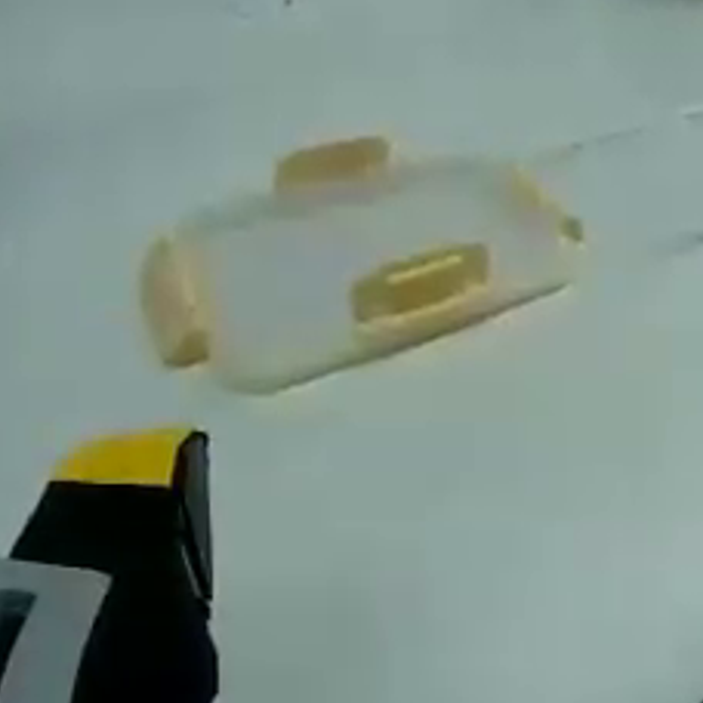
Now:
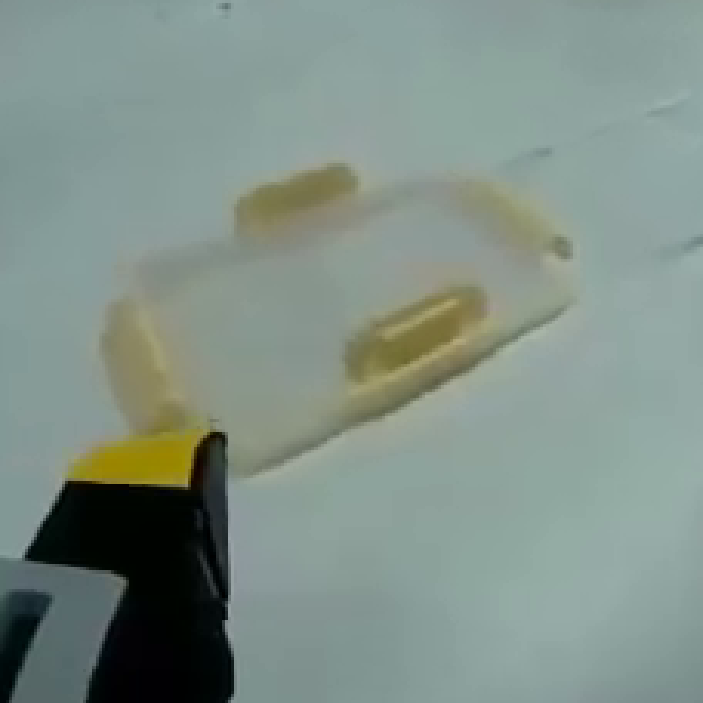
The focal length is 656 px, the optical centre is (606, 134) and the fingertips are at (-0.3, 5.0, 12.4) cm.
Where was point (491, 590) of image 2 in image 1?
[465, 517]
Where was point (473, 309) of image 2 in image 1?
[475, 268]
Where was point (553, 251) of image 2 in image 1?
[566, 233]
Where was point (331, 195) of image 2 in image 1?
[363, 166]
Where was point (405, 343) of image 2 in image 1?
[409, 289]
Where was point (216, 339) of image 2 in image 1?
[243, 279]
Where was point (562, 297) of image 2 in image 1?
[571, 274]
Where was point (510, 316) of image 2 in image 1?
[516, 282]
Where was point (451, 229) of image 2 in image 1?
[474, 206]
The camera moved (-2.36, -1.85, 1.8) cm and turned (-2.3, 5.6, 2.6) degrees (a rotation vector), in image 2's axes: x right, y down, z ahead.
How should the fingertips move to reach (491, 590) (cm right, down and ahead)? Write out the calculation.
Same point in image 1: (465, 517)
Lens distortion: too large to triangulate
Estimated depth ~ 15.8 cm
Right of the camera ~ -3.4 cm
Down from the camera ~ 13.6 cm
Offset = (right, down, depth) - fingertips = (-3.4, 13.6, 15.8) - (-0.3, 5.0, 12.4) = (-3.1, 8.6, 3.4) cm
Is that point where the fingertips would close? no
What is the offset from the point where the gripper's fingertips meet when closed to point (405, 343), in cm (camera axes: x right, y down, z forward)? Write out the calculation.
Same point in image 1: (409, 289)
Lens distortion: too large to triangulate
Estimated depth ~ 21.0 cm
Right of the camera ~ -6.9 cm
Down from the camera ~ 7.2 cm
Offset = (right, down, depth) - fingertips = (-6.9, 7.2, 21.0) - (-0.3, 5.0, 12.4) = (-6.6, 2.2, 8.6) cm
Is that point where the fingertips would close? no
